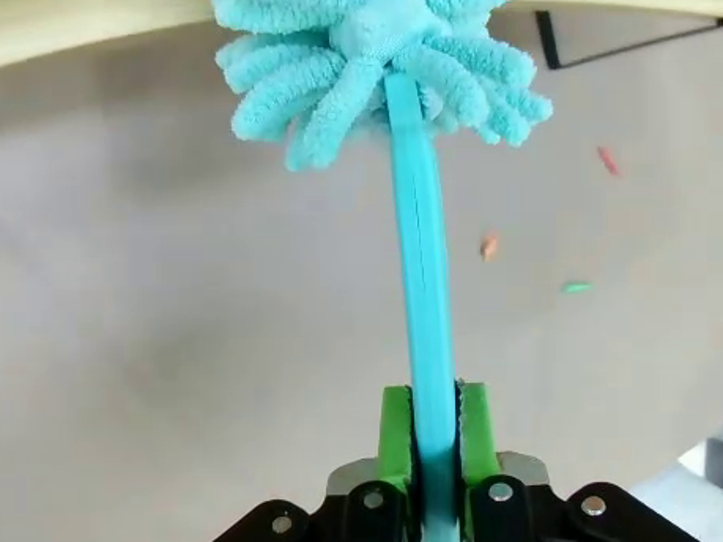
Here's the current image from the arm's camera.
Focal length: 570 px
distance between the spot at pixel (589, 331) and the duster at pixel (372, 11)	38.1 cm
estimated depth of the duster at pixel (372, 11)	11.4 cm
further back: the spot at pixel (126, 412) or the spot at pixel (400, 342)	The spot at pixel (400, 342)
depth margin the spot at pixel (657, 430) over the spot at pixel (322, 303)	13.9 cm
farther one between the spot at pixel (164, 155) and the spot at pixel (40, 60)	The spot at pixel (164, 155)
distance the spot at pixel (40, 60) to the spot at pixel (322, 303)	23.1 cm
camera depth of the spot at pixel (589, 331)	43.2 cm
